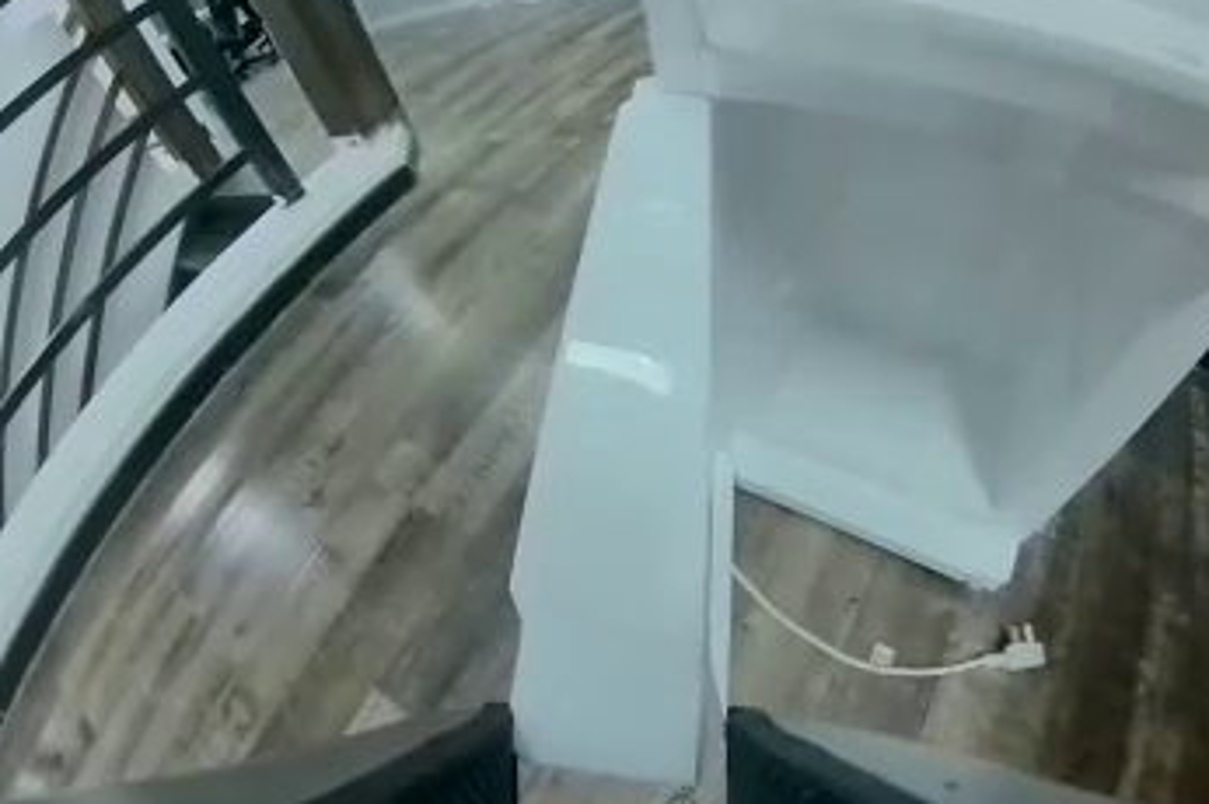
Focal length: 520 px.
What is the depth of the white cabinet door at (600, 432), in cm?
12.6
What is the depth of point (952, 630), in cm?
42.4
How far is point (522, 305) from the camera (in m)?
0.789
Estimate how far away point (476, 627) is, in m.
0.522
